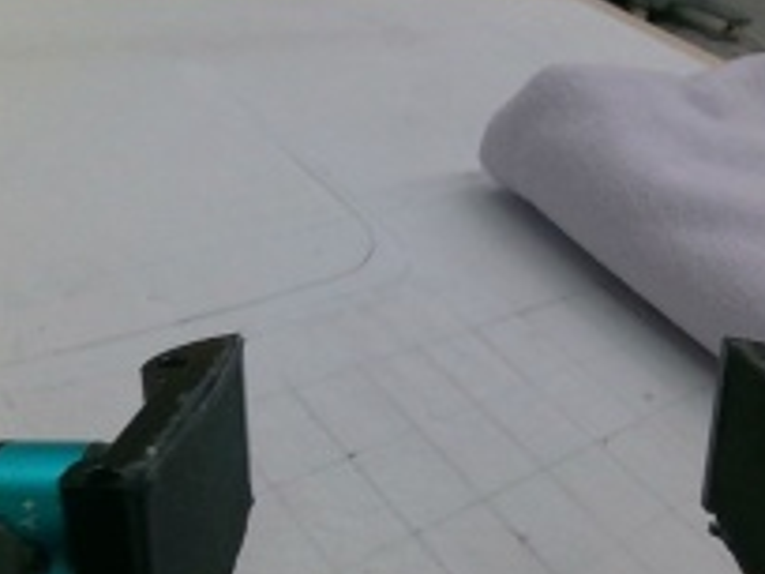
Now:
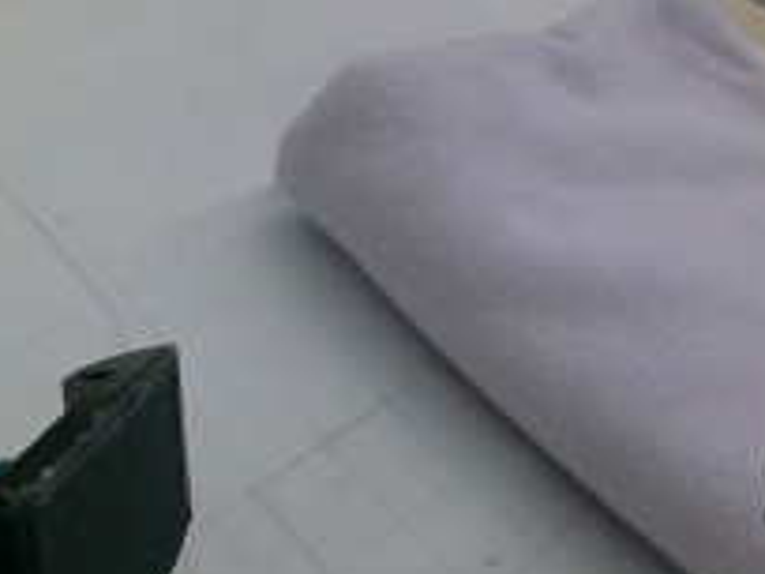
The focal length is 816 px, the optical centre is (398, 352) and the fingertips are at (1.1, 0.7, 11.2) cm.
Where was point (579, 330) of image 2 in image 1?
[716, 235]
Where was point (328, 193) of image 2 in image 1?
[526, 151]
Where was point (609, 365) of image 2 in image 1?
[740, 256]
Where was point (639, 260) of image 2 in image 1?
[764, 204]
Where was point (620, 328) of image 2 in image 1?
[748, 236]
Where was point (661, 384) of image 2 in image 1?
out of view
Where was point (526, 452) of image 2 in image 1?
[671, 342]
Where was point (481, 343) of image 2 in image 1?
[642, 248]
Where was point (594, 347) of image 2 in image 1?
[729, 244]
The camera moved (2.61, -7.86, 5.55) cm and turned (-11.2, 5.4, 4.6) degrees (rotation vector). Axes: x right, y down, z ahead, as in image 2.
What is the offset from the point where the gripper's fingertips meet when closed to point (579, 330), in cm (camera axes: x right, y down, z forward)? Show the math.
In image 1: (716, 235)
Lens distortion: small
Without the rotation = (716, 235) rotated by (11.2, -5.4, -4.6) degrees = (627, 49)
Disparity in y = 49 − 330 = -281 px
Pixels from centre = 49 − 352 = -303 px
Depth = (focal length × move down − pixels from centre × move ahead) ÷ disparity = (816 × (-7.86) − (-303) × 5.55) ÷ (-281) = (-6413.76 − (-1681.65)) ÷ (-281) = -4732.11 ÷ (-281) = 16.8 cm
Right of the camera = (x − centre x) × depth ÷ focal length = (579 − 398) × 16.8 ÷ 816 = 3.7 cm
Down from the camera = (y − centre y) × depth ÷ focal length = (330 − 352) × 16.8 ÷ 816 = -0.5 cm
Offset = (right, down, depth) − fingertips = (3.7, -0.5, 16.8) − (1.1, 0.7, 11.2) = (2.6, -1.2, 5.6) cm
Between the fingers? no
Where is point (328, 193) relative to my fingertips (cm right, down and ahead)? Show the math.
In image 1: (526, 151)
Lens distortion: small
Without the rotation = (526, 151) rotated by (11.2, -5.4, -4.6) degrees = (430, -34)
Disparity in y = -34 − 193 = -227 px
Pixels from centre = -34 − 352 = -386 px
Depth = (focal length × move down − pixels from centre × move ahead) ÷ disparity = (816 × (-7.86) − (-386) × 5.55) ÷ (-227) = (-6413.76 − (-2142.3)) ÷ (-227) = -4271.46 ÷ (-227) = 18.8 cm
Right of the camera = (x − centre x) × depth ÷ focal length = (328 − 398) × 18.8 ÷ 816 = -1.6 cm
Down from the camera = (y − centre y) × depth ÷ focal length = (193 − 352) × 18.8 ÷ 816 = -3.7 cm
Offset = (right, down, depth) − fingertips = (-1.6, -3.7, 18.8) − (1.1, 0.7, 11.2) = (-2.7, -4.4, 7.6) cm
Between the fingers? no
